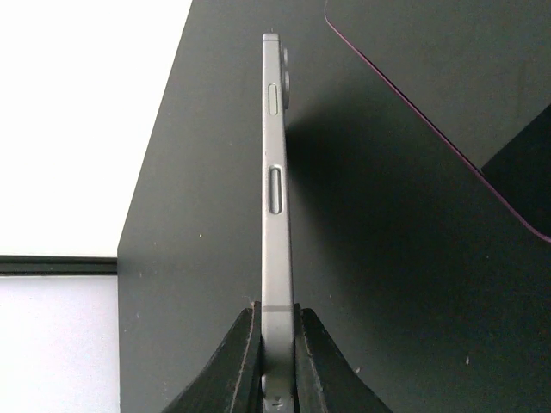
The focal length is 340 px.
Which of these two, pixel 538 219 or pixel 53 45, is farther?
pixel 53 45

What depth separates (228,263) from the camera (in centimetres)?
24.6

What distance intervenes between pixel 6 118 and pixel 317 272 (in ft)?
1.619

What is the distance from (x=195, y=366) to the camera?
11.11 inches

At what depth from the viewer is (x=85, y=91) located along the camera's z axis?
44.8 centimetres

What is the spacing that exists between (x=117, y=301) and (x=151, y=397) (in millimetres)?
370

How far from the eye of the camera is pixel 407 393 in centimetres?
11.6

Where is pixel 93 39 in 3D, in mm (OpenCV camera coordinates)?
(-221, -205, 403)

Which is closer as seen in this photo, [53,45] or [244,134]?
[244,134]

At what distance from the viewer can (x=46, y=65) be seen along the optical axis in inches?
16.15

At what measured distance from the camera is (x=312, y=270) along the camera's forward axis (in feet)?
0.544

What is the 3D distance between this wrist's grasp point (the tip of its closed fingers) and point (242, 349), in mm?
30

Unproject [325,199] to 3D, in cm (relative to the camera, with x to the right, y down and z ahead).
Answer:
(2.4, -0.5, 16.2)

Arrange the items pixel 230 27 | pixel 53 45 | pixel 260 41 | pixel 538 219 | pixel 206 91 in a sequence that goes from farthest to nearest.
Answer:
pixel 53 45, pixel 206 91, pixel 230 27, pixel 260 41, pixel 538 219

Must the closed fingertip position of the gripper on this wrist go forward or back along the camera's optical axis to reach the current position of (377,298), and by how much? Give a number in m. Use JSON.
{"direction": "forward", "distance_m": 0.035}

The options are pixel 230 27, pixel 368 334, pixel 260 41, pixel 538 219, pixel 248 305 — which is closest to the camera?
pixel 538 219

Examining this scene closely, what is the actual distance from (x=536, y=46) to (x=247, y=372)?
0.106 meters

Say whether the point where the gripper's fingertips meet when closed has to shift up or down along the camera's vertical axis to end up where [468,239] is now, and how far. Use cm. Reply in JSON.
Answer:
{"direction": "up", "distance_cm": 2.4}

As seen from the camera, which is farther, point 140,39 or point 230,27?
point 140,39

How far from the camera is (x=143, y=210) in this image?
0.521m

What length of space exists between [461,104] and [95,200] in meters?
0.622

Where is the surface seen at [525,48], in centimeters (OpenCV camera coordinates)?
(6.6, -4.3, 8.9)

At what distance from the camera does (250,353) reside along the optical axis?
0.067 meters

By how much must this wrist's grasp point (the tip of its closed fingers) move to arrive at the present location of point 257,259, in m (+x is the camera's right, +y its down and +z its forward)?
(-0.012, -0.002, 0.115)

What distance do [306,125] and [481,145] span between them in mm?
97

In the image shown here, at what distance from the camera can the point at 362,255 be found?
139 millimetres

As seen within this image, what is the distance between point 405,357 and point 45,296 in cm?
72.8
